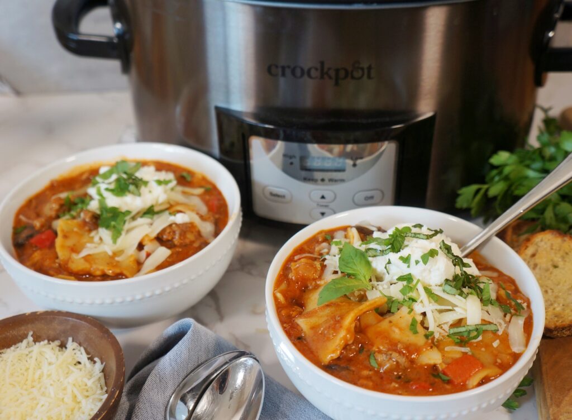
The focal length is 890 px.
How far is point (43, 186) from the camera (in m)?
0.644
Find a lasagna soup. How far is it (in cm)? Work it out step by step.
Location: (400, 310)
Opposite edges: (276, 285), (528, 335)
Size in the image = √((528 − 276)² + (335 − 285)²) = 257 px
Actual size ≈ 14.5 cm
Depth = focal length × actual size / size in the image = 890 × 14.5 / 257 = 50.2 cm
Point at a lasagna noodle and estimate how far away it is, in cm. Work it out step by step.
Location: (333, 325)
Opposite edges: (308, 344), (384, 296)
Size in the image = √((384 − 308)² + (344 − 296)²) = 90 px
Actual size ≈ 5.0 cm
Depth = focal length × actual size / size in the image = 890 × 5.0 / 90 = 49.4 cm
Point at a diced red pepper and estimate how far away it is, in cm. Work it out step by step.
Location: (462, 368)
Opposite edges: (447, 375), (480, 361)
Size in the image = √((480 − 447)² + (375 − 361)²) = 36 px
Actual size ≈ 1.9 cm
Depth = focal length × actual size / size in the image = 890 × 1.9 / 36 = 47.0 cm
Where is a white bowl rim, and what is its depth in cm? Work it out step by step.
Location: (388, 395)
Opposite edges: (265, 292), (534, 352)
Size in the image = √((534 − 265)² + (352 − 292)²) = 276 px
Actual size ≈ 14.8 cm
Depth = focal length × actual size / size in the image = 890 × 14.8 / 276 = 47.7 cm
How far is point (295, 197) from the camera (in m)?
0.623
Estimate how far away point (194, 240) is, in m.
0.591
